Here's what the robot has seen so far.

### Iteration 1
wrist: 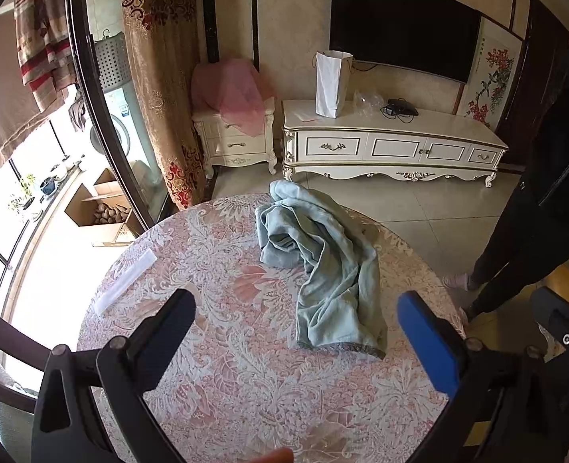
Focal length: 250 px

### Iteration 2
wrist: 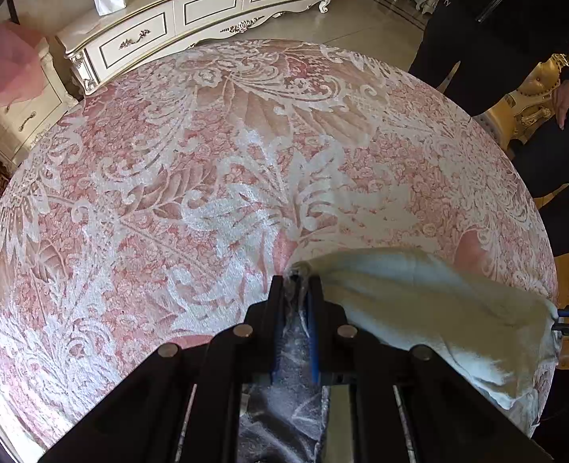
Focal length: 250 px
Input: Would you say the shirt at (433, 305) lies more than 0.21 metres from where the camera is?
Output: no
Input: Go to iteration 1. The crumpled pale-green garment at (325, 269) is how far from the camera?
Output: 0.382 metres or so.
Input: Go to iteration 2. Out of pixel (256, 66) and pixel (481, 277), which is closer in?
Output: Pixel (481, 277) is closer.
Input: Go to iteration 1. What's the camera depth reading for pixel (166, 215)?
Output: Somewhere near 1.474 metres.
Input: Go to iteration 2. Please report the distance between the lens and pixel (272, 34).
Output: 1.202 metres from the camera.
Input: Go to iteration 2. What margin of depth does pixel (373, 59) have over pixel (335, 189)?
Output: I'd say 0.055 metres.
